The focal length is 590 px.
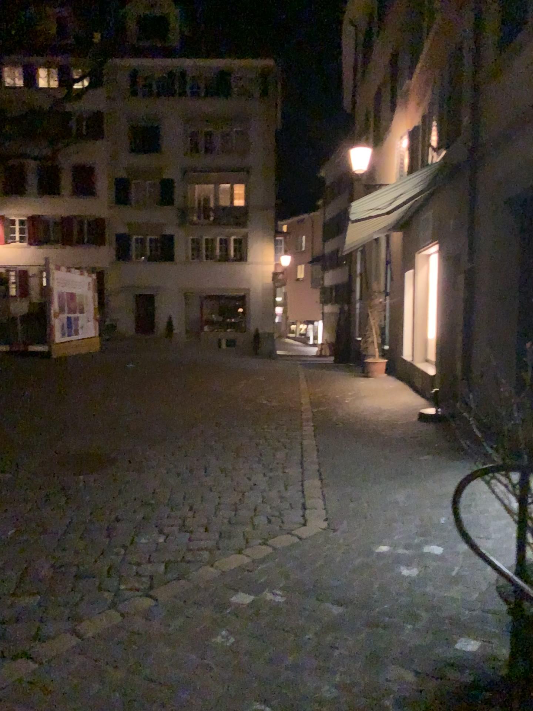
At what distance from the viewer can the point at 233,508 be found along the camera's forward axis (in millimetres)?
4113

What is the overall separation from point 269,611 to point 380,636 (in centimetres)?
53

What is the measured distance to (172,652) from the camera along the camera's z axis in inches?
96.1

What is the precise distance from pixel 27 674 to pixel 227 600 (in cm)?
93

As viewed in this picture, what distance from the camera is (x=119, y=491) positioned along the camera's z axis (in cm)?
443

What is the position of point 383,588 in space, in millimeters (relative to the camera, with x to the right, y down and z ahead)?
(585, 1197, 2914)

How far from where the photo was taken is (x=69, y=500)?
427 cm

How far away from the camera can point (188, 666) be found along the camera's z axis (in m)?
2.35

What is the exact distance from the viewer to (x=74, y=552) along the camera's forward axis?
344cm

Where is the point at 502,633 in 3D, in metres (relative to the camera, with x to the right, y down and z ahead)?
(1.00, 1.20, 2.47)

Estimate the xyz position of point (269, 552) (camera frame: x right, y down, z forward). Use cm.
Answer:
(2, 118, 339)

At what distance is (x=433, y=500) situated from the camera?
4.13 m

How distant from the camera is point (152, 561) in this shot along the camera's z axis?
331cm

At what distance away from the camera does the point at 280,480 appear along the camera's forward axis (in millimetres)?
4715
